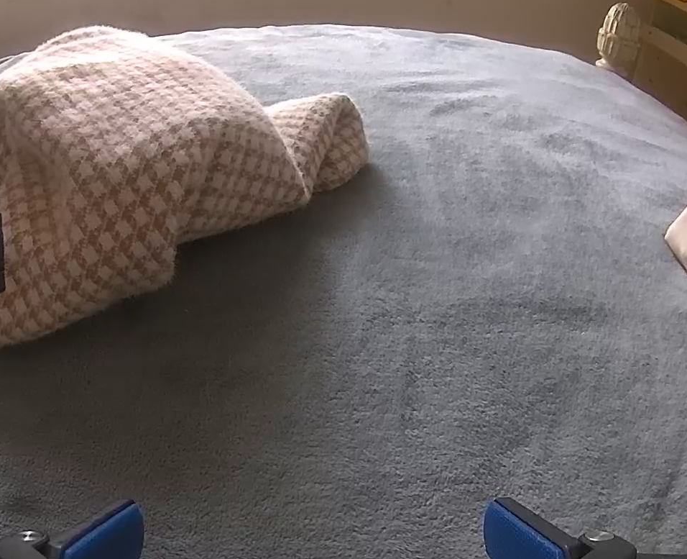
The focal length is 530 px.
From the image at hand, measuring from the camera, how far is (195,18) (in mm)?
1502

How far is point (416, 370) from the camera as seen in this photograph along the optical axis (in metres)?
0.294

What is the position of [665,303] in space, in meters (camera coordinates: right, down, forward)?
(0.246, 0.007, 0.362)

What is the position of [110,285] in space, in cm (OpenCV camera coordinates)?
(-13.0, 0.0, 28.4)

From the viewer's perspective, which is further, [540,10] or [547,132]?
[540,10]

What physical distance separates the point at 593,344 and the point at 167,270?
265mm

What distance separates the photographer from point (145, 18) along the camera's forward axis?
1475 millimetres

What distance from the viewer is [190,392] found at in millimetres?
273

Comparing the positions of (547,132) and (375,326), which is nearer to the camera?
(375,326)

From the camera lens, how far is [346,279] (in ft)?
1.141

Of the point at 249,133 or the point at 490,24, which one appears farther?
the point at 490,24

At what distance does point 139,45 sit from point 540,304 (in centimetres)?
36.5

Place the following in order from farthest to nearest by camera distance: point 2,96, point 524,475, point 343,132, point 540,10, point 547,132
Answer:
point 540,10 > point 547,132 > point 343,132 > point 2,96 > point 524,475

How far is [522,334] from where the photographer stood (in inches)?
12.64

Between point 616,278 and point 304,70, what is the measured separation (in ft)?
1.547

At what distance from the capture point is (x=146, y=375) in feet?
0.917

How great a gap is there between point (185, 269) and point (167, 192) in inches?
3.32

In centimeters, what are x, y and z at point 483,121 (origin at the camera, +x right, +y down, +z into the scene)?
(15.6, -18.1, 57.8)

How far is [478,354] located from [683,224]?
0.268 metres

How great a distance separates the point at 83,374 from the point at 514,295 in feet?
0.896

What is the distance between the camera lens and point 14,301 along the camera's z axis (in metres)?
0.271

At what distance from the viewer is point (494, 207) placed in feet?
1.420

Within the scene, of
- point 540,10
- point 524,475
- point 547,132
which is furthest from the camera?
point 540,10
